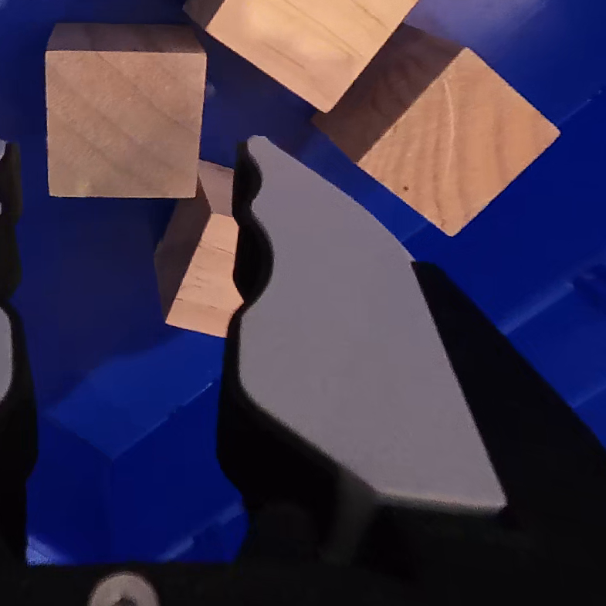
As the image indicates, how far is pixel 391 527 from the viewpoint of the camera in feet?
0.234

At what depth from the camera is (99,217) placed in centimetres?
19.7

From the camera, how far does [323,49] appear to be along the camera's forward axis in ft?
0.483

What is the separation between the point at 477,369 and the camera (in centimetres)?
8.8
